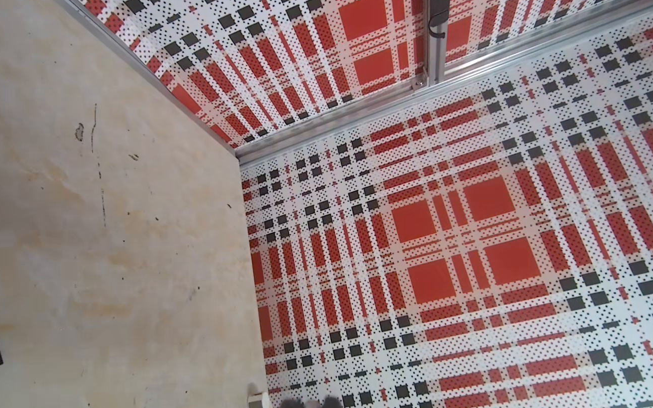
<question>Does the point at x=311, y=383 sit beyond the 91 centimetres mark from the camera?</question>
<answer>no</answer>
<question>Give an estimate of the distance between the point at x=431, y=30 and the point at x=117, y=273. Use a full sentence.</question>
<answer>The 3D distance between the point at x=431, y=30 and the point at x=117, y=273 comes to 55.9 centimetres.</answer>
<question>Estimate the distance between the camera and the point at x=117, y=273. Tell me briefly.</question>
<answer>The point at x=117, y=273 sits 35.6 centimetres from the camera.</answer>
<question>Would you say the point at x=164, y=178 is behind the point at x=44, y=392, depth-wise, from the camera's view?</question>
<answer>yes</answer>
